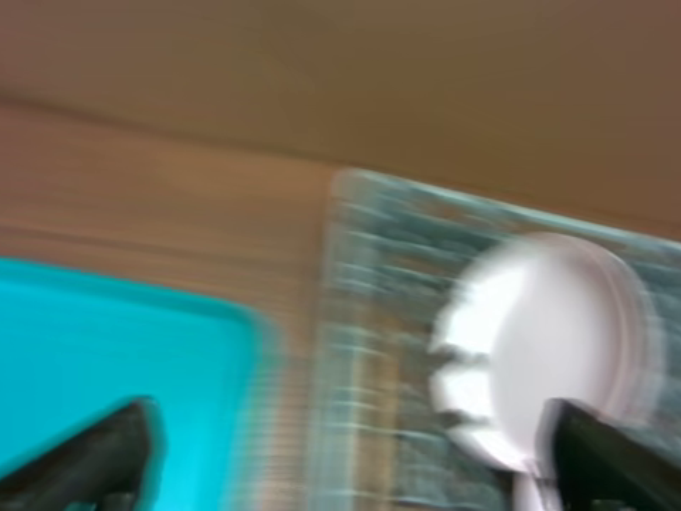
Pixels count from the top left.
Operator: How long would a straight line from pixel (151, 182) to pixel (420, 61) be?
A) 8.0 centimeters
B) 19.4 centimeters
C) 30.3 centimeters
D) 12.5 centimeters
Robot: C
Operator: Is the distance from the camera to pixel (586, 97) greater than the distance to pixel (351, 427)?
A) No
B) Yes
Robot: B
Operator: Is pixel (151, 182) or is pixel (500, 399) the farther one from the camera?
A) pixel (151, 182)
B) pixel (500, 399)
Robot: A
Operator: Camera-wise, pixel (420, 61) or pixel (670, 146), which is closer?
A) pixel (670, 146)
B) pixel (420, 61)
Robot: B
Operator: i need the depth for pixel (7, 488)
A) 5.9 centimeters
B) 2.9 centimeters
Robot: A
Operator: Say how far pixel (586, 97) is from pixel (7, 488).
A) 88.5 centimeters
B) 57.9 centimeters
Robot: B
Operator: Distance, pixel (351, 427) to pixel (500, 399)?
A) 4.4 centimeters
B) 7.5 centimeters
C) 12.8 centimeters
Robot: C
